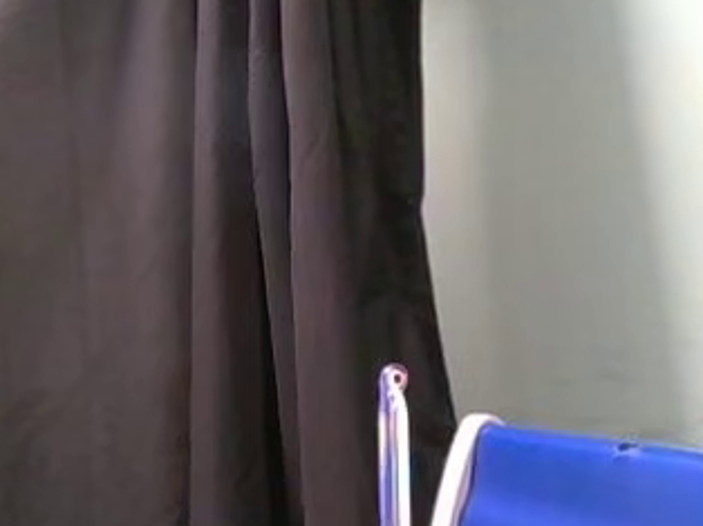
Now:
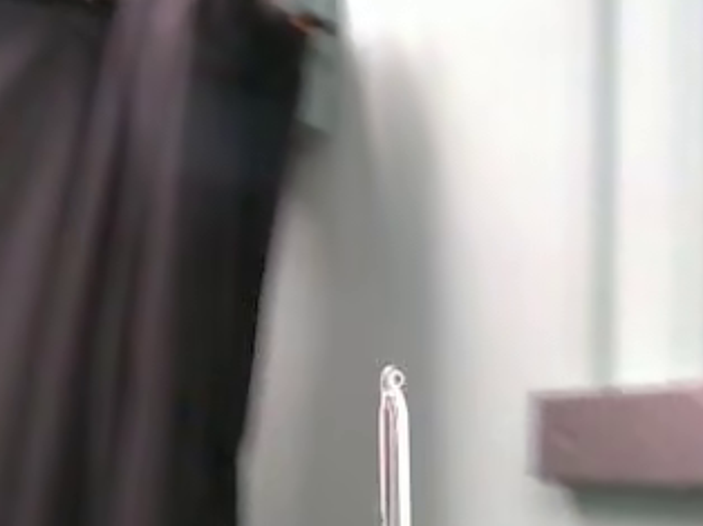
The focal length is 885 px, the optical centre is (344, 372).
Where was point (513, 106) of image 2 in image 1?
out of view
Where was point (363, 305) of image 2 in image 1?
[528, 16]
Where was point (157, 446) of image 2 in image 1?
[324, 190]
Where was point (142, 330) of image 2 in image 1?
[288, 70]
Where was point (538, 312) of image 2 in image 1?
out of view
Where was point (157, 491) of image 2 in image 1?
[332, 237]
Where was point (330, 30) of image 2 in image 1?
out of view
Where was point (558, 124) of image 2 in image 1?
out of view
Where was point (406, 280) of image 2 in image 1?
out of view
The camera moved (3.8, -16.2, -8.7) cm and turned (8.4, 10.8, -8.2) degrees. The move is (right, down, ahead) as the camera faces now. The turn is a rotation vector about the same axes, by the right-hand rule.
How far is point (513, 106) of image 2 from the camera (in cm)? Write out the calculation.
In image 1: out of view, so can't triangulate
Depth by eye ~ 103.7 cm
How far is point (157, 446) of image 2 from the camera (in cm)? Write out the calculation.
In image 1: (324, 190)
Lens distortion: small
Corrected for the turn = (324, 190) rotated by (-8.4, -10.8, 8.2) degrees = (174, 307)
Parallax in y = 307 - 446 = -139 px
Pixels from centre = 307 - 372 = -65 px
Depth = (focal length * move down - pixels from centre * move ahead) / parallax = (885 * (-16.2) - (-65) * (-8.7)) / (-139) = (-14337 - 565.5) / (-139) = -14902.5 / (-139) = 107.2 cm
